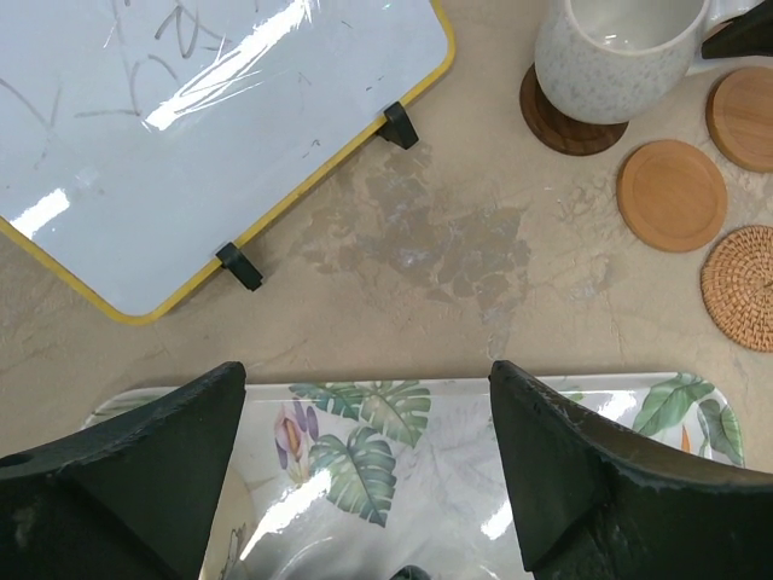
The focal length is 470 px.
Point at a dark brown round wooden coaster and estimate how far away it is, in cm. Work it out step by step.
Location: (568, 135)
Edge pixels: (521, 94), (608, 148)
Apparent size = √((608 − 521)² + (148 − 94)²) = 102 px
Actual size ≈ 8.0 cm
Distance = focal length × actual size / apparent size = 470 × 8.0 / 102 = 36.9 cm
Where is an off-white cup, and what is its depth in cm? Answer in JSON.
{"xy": [610, 57], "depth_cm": 26.1}
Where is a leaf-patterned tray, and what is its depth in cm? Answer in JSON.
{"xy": [375, 477], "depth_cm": 31.3}
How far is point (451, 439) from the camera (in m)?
0.321
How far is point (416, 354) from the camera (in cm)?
33.4
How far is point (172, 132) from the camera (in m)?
0.272
